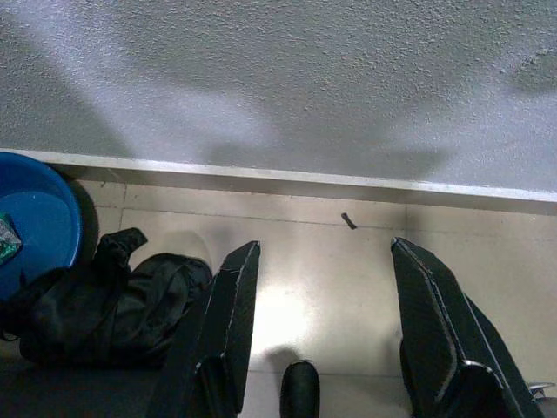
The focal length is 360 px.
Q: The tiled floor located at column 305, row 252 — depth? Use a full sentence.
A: Measured from the camera, the tiled floor located at column 305, row 252 is 71.7 centimetres away.
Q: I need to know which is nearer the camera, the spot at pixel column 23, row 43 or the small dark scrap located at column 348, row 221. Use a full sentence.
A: Weighing the spot at pixel column 23, row 43 against the small dark scrap located at column 348, row 221 for camera distance, the nearer is the spot at pixel column 23, row 43.
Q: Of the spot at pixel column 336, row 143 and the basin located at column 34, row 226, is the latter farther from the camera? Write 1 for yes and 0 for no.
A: 1
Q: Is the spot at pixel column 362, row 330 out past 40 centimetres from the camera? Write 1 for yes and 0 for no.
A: 1
